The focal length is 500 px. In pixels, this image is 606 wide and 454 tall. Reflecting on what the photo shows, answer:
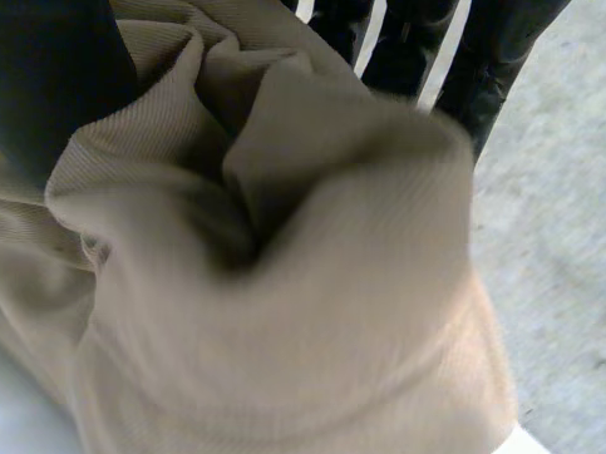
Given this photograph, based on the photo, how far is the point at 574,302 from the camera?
526 mm

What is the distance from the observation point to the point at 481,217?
22.03 inches

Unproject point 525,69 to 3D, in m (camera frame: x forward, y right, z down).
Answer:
(0.544, 0.240, -0.171)

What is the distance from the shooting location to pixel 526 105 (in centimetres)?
54.3

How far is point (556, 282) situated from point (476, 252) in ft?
0.275

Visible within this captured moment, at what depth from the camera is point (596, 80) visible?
519 millimetres

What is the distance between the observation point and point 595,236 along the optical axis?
1.703 ft

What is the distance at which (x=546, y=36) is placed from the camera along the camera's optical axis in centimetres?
53.6

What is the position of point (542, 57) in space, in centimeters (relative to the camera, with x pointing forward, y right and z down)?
(53.8, 25.5, -18.2)

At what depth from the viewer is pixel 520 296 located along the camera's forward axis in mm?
545

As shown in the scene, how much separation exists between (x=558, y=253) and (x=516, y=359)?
12.1cm

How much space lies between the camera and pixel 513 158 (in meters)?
0.547

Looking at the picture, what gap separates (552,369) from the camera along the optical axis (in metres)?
0.533

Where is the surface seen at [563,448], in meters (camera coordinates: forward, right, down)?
(0.528, 0.269, 0.229)

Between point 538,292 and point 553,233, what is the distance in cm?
6.4
